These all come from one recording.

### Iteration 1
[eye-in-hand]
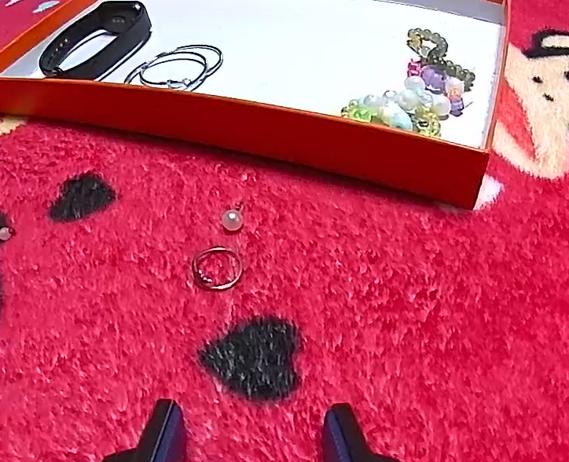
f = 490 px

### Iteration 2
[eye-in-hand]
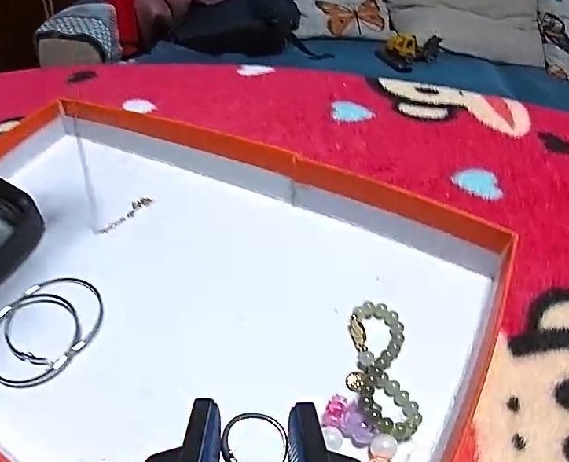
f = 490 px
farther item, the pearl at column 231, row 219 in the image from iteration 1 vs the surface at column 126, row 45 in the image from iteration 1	The surface at column 126, row 45 in the image from iteration 1
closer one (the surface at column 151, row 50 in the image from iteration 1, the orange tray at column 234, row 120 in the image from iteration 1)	The orange tray at column 234, row 120 in the image from iteration 1
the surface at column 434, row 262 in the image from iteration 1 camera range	16.2 cm
